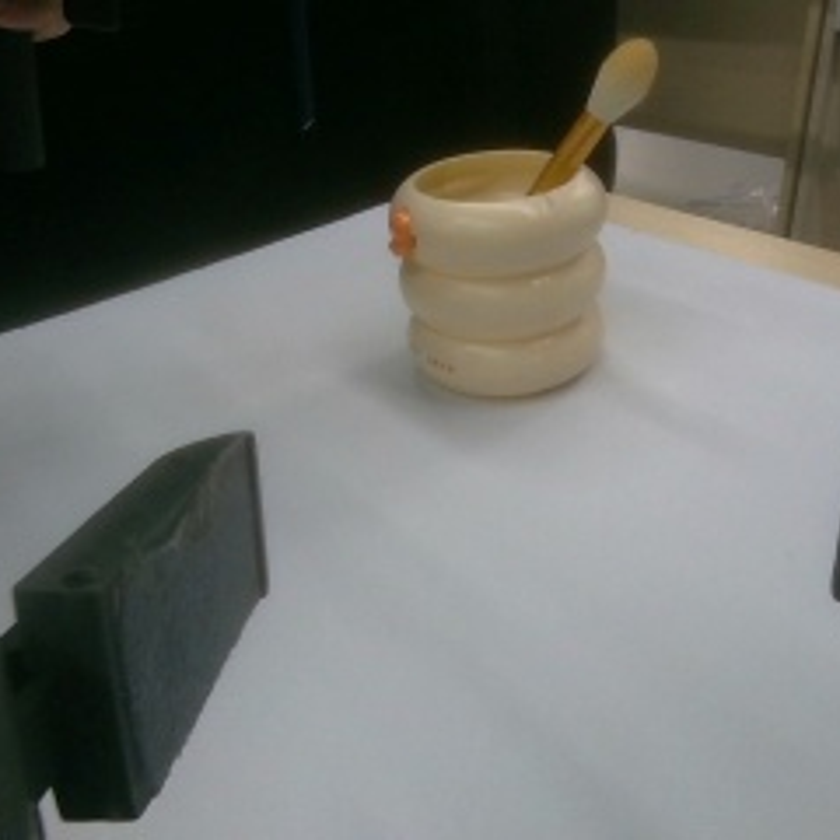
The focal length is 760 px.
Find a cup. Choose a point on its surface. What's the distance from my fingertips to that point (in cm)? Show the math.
Where the fingertips would meet: pixel (538, 465), depth ~ 11.2 cm
Cup: pixel (502, 278), depth ~ 33.8 cm
Ahead = object depth - fingertip depth = 33.8 - 11.2 = 22.6 cm
Right of the fingertips ~ 0.2 cm
Down from the fingertips ~ -7.0 cm
Distance = sqrt(ahead**2 + right**2 + down**2) = sqrt(22.6**2 + 0.2**2 + (-7.0)**2) = 23.7 cm
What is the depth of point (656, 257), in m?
0.506
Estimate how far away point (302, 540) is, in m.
0.305
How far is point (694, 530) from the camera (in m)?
0.295
